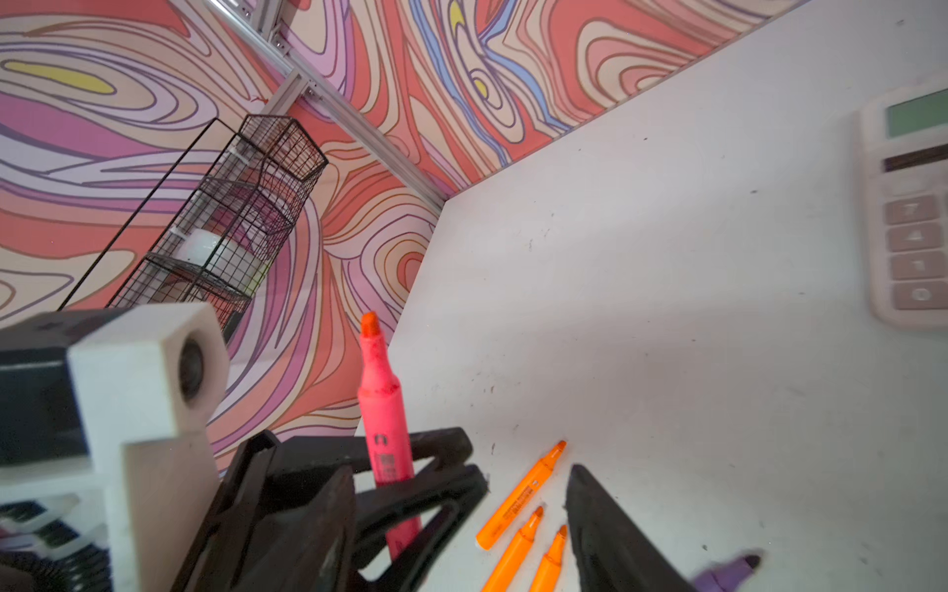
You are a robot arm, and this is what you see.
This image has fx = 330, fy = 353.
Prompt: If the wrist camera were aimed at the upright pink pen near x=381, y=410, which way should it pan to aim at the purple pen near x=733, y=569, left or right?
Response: right

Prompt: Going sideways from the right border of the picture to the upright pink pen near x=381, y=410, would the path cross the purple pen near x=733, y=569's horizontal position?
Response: yes

